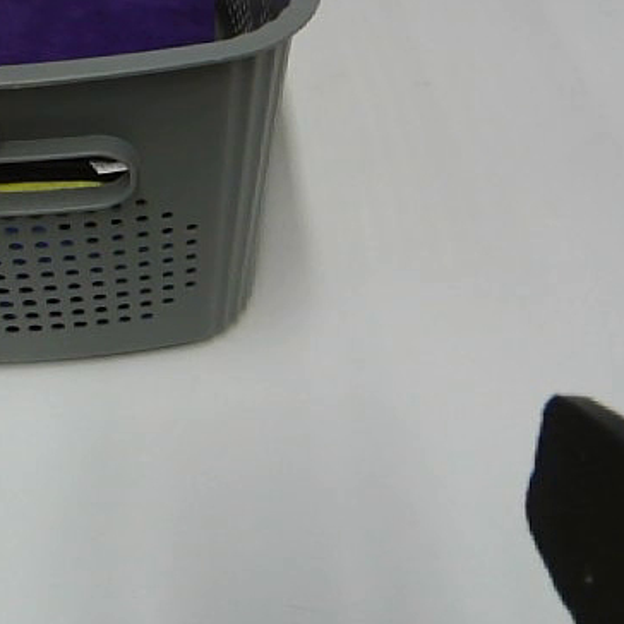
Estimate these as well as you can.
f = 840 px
<question>Q: in the tool frame, how should the end effector translate to align with the purple folded towel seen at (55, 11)? A rough figure will do.</question>
<answer>0.07m left and 0.02m up</answer>
<question>Quick sanity check: is the grey perforated basket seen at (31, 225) closer than 0.1m to the end effector tips?</question>
<answer>no</answer>
<question>How far forward along the gripper's axis does the purple folded towel sit relative to the gripper's fingertips? A rough figure will do.</question>
<answer>around 0.38m</answer>
